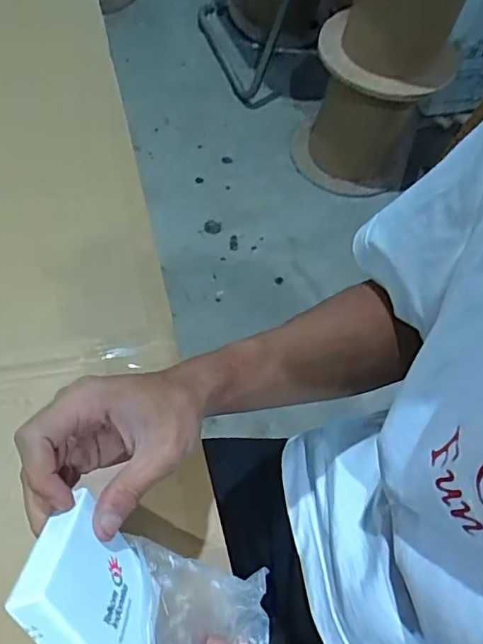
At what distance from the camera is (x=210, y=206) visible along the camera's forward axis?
1.721 meters

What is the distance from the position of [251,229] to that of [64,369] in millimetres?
1274

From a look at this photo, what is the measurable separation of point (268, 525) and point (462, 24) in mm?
1712

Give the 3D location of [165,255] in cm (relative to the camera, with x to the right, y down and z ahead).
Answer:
(-21.2, -16.8, 155.7)

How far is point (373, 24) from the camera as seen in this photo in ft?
5.350

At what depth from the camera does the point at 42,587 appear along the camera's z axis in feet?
0.713

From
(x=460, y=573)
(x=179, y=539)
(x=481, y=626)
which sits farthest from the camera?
(x=179, y=539)

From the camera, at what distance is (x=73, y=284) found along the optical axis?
511 mm

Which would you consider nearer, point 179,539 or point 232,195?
point 179,539

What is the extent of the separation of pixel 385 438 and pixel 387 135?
1.756 m

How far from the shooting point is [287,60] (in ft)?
6.780

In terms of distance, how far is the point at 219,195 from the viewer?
1.764m

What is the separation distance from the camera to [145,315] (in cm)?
51.0

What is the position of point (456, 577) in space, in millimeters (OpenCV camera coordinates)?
(137, 163, 342)

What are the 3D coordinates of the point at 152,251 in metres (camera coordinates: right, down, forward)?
(-0.084, -0.061, 0.526)

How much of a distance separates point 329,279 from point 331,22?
0.634 m

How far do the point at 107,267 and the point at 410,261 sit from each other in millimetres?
259

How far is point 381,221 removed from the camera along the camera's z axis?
43.9 cm

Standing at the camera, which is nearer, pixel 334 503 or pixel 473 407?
pixel 473 407

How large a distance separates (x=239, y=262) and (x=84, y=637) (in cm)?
142.0

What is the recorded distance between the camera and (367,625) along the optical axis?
40.6 centimetres

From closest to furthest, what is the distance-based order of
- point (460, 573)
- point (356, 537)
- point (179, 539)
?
1. point (460, 573)
2. point (179, 539)
3. point (356, 537)

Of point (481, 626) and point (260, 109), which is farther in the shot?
point (260, 109)
